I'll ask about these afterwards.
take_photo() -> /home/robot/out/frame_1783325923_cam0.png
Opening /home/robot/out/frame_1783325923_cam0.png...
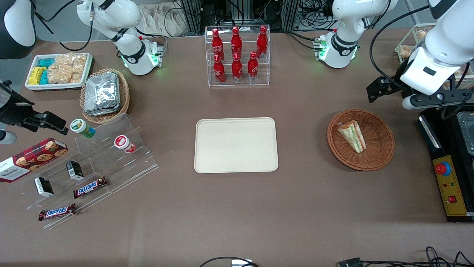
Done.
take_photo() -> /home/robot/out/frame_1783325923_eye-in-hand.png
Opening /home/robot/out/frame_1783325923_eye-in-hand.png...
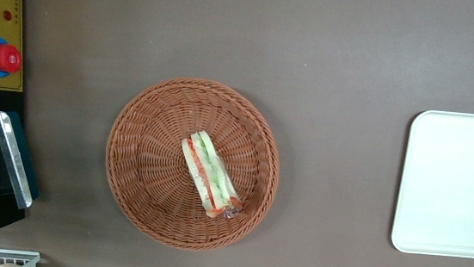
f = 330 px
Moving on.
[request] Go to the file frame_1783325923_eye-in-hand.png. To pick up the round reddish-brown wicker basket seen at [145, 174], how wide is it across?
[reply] roughly 292 mm
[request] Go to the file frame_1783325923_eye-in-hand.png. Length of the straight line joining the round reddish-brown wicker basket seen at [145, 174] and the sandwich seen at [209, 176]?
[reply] roughly 156 mm
